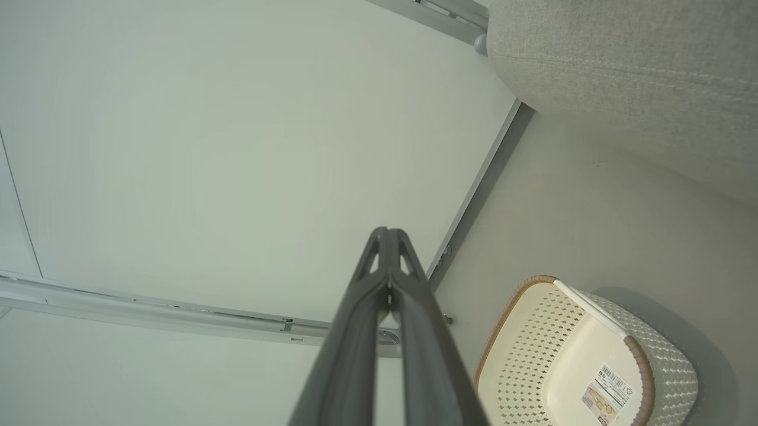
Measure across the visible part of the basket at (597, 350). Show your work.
Actual size ≈ 26.1 cm
Edges: (484, 350), (678, 350)
Apparent size = 678 - 484 = 194 px
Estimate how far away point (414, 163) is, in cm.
76.9
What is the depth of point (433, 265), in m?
0.962
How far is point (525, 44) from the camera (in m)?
0.299
